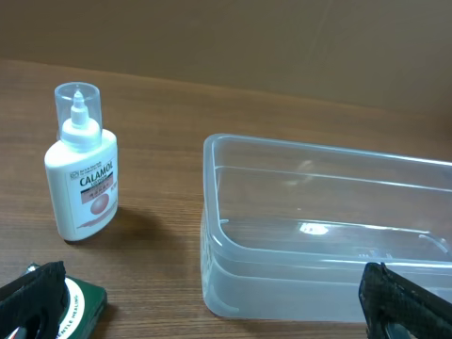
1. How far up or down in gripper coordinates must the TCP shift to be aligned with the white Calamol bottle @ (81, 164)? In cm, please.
down: 2.4 centimeters
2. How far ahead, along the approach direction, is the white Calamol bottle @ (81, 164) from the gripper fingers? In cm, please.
about 13.5 centimeters
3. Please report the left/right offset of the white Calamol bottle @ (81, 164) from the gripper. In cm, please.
left: 9.9 centimeters
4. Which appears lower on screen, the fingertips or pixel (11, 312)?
pixel (11, 312)
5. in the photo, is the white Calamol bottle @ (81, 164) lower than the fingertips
no
